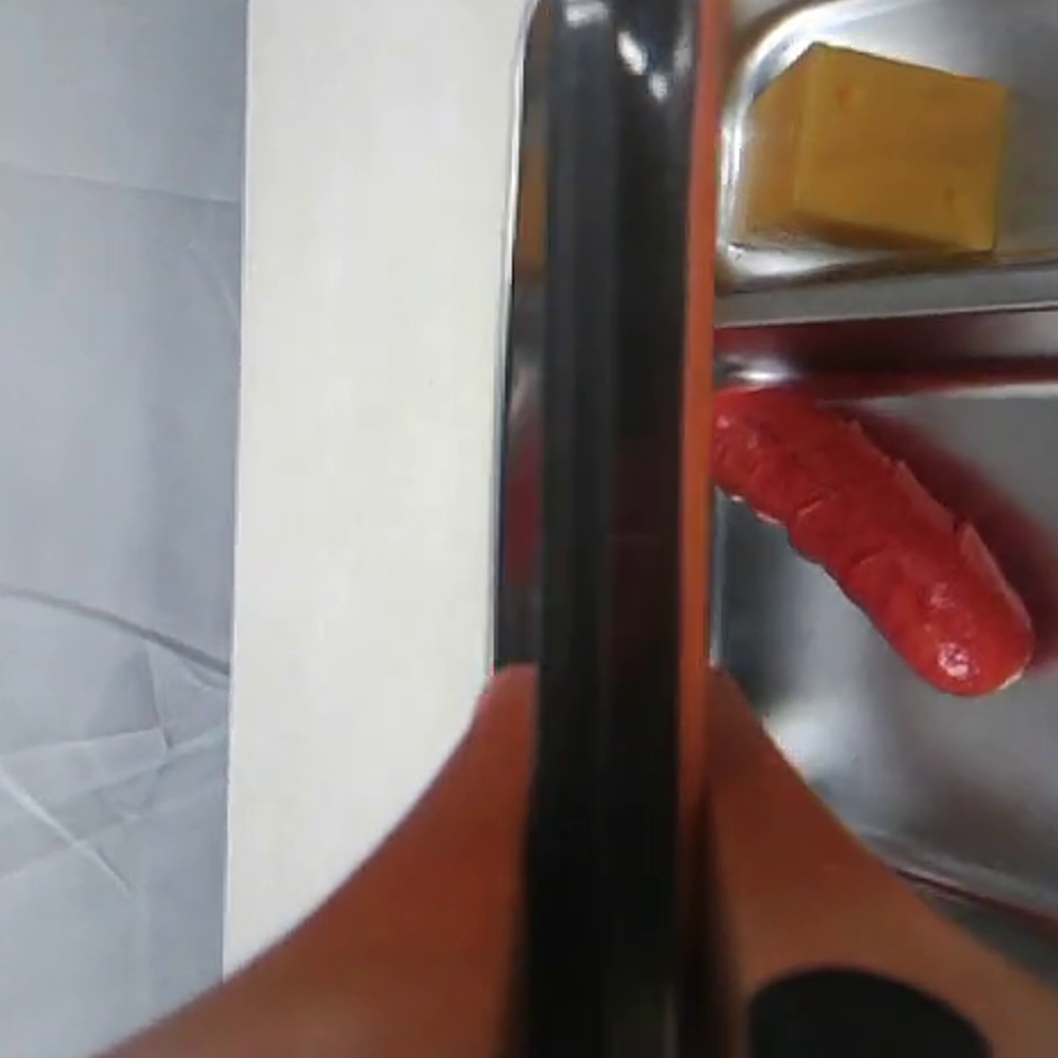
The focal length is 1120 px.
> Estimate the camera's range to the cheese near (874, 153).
215 millimetres
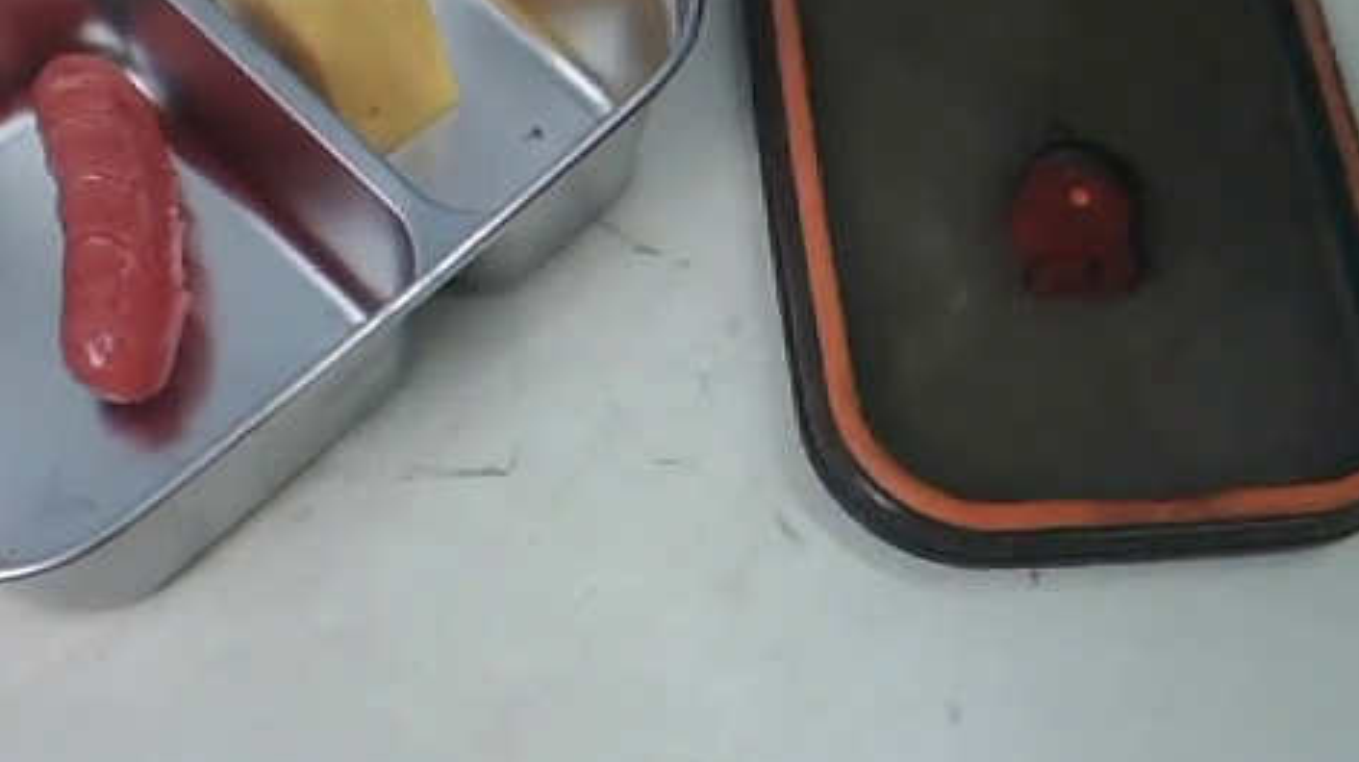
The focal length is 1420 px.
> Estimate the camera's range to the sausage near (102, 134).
338 millimetres
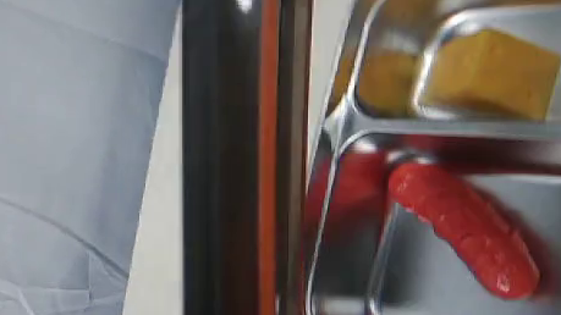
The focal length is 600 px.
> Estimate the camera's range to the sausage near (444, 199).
294 millimetres
